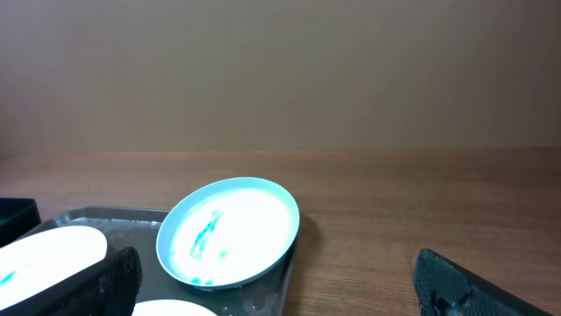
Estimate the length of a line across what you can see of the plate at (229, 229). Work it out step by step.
True size ≈ 18.3 cm
Edge pixels: (159, 261), (297, 206)
Size in the image = √((297 − 159)² + (261 − 206)²) = 149 px
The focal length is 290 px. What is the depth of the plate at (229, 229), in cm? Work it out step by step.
Depth = focal length × true size / size in the image = 290 × 18.3 / 149 = 35.6 cm
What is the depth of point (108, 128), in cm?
71.0
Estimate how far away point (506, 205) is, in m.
0.400
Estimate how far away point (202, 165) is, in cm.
61.8
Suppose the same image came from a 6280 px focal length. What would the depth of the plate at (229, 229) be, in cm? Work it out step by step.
Depth = focal length × true size / size in the image = 6280 × 18.3 / 149 = 771.3 cm
